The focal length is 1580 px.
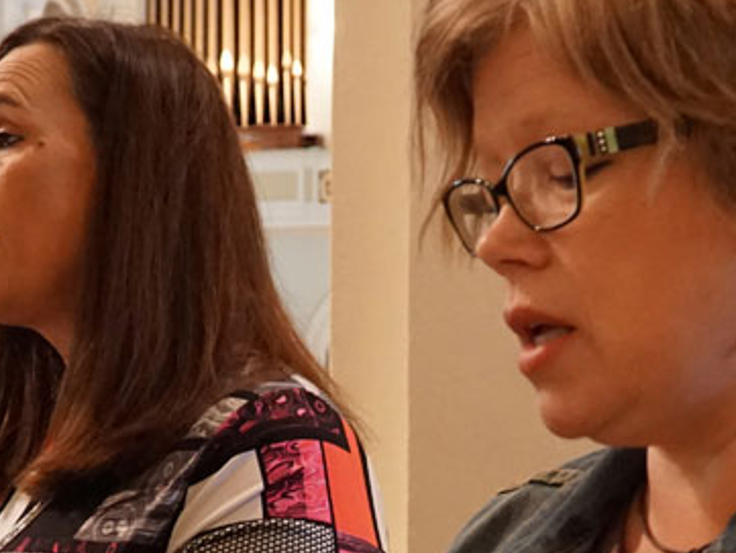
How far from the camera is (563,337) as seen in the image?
3.48 ft

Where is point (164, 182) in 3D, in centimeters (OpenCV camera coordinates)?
(-24, -11, 184)

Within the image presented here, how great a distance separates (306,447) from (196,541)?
0.15 metres

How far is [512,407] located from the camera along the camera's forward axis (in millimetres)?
2501

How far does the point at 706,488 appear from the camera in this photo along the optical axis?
1085 millimetres

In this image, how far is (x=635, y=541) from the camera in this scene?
3.83ft

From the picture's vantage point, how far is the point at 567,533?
1.17 meters

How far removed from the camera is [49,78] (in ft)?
6.16

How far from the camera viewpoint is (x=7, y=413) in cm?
205

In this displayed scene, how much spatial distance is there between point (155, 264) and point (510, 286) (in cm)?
79

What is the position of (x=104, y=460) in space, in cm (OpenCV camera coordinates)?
(-28, 20, 168)

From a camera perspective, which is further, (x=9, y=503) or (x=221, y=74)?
(x=221, y=74)

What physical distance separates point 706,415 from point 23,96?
1070mm

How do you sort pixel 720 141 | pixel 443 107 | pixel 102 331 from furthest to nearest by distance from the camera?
pixel 102 331 > pixel 443 107 > pixel 720 141

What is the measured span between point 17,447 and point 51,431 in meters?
0.22

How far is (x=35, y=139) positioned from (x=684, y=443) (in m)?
1.02

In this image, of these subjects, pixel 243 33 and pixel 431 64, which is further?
pixel 243 33

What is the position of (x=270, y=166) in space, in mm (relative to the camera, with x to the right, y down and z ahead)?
(-1135, -1276, 18313)

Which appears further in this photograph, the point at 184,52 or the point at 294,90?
the point at 294,90

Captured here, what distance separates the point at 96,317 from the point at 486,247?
0.85 meters

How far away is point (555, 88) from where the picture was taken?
1.06 metres

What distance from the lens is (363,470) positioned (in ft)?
5.66

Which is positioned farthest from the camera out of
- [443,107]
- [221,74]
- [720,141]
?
[221,74]
